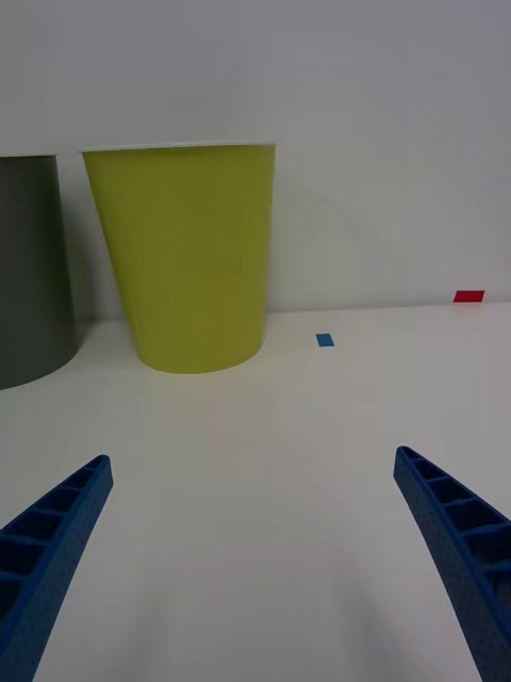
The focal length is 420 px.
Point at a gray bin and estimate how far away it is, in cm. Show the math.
Location: (36, 309)
Edge pixels: (38, 157), (38, 377)
Size in pixels = 377 - 157 = 220 px
Real size ≈ 22.8 cm
Depth = focal length × real size / size in pixels = 420 × 22.8 / 220 = 43.5 cm
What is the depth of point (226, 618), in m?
0.219
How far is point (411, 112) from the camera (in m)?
0.518
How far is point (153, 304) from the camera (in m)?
0.431
